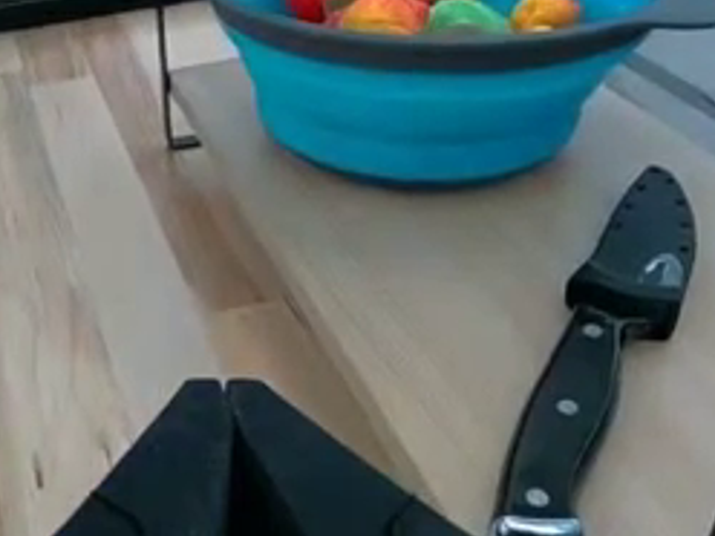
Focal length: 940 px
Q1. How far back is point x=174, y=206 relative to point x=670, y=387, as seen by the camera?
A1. Approximately 0.159 m.

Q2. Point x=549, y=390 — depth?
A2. Roughly 0.300 m.

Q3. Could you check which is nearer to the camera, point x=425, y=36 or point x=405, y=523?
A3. point x=405, y=523

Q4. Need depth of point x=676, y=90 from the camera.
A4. Roughly 2.560 m from the viewpoint.

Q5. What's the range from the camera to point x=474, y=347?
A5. 0.329 m or so.

